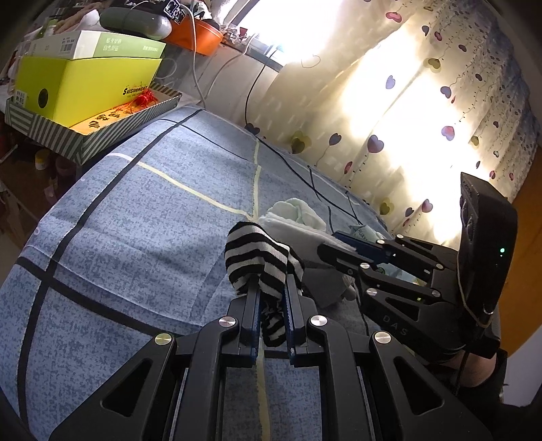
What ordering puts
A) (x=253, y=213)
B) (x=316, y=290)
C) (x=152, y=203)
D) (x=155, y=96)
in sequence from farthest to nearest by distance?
(x=155, y=96), (x=253, y=213), (x=316, y=290), (x=152, y=203)

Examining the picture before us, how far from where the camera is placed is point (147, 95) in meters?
0.30

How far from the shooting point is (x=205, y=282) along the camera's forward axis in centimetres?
15.6

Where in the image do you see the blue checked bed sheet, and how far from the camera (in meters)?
(136, 221), 0.146 meters

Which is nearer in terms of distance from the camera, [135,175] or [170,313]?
[170,313]

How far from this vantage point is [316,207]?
0.40 m

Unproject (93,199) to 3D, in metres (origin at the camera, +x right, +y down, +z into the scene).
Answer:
(-0.146, -0.023, 0.126)

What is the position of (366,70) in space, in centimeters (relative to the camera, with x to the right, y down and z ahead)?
(28.0, -45.5, 42.5)

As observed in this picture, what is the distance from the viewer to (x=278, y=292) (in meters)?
0.10

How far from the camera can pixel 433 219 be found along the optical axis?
0.77m

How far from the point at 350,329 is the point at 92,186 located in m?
0.31

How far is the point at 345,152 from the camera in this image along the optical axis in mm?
608

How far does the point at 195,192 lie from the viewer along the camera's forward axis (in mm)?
221

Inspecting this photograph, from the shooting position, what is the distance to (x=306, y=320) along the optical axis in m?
0.08

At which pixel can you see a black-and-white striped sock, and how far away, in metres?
[257, 258], 0.110 metres

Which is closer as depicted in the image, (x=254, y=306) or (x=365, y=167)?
(x=254, y=306)

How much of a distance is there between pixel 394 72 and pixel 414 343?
0.70 m

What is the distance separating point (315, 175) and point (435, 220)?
0.71m

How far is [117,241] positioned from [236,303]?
103 mm
